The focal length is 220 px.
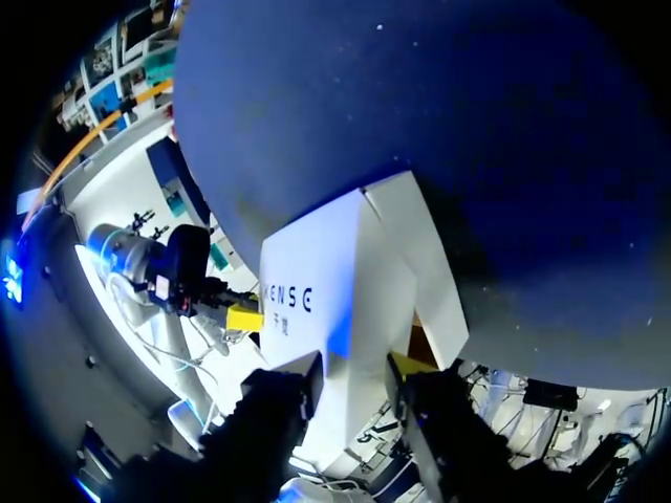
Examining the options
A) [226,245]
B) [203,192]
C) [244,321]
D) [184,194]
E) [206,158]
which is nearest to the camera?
[244,321]

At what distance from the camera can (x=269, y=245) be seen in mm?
221

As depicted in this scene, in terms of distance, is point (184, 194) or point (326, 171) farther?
point (184, 194)

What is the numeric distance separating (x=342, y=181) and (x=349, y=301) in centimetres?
10.0

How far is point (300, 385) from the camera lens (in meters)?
0.073

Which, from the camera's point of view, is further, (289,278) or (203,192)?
(203,192)

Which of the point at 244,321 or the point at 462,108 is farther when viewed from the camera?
the point at 244,321

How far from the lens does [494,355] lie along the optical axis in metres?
0.155

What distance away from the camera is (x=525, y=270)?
3.83 inches

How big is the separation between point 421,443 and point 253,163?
0.300 m

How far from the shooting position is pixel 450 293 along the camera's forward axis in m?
0.138

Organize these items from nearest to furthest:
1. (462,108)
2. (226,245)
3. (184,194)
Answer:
1. (462,108)
2. (184,194)
3. (226,245)

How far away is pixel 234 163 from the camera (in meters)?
0.273

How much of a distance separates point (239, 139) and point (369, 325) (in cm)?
26.9

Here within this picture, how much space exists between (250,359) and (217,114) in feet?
10.948

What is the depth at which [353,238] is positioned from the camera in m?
0.100

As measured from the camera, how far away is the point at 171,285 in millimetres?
190

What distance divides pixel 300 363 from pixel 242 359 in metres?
3.354

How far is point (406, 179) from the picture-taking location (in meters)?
0.110

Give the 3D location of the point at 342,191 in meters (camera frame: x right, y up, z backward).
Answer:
(-0.006, 0.061, -0.165)

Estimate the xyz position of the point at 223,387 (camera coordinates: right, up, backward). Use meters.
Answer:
(-1.857, -1.744, -2.485)

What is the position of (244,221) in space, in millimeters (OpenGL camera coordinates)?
(-215, 95, -404)

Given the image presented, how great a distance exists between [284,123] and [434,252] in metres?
0.160
